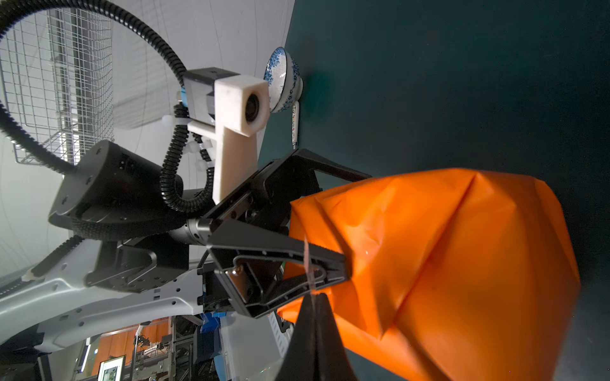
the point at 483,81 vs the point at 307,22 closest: the point at 483,81
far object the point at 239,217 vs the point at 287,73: the point at 287,73
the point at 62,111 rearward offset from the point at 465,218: 12.3 in
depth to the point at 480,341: 3.4 in
